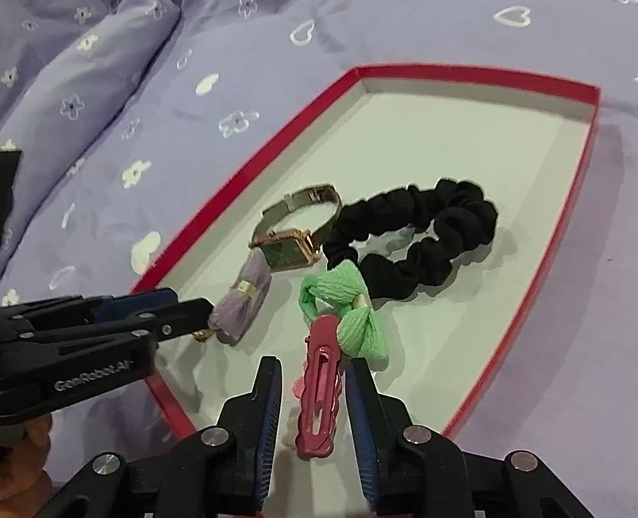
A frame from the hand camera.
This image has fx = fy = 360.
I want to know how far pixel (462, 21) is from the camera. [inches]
10.3 in
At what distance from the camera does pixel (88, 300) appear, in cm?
18.6 cm
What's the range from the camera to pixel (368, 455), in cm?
7.7 cm
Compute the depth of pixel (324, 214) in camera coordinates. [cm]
22.8 cm
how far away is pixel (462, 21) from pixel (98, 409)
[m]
0.436 m
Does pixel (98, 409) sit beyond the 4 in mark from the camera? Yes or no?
Yes
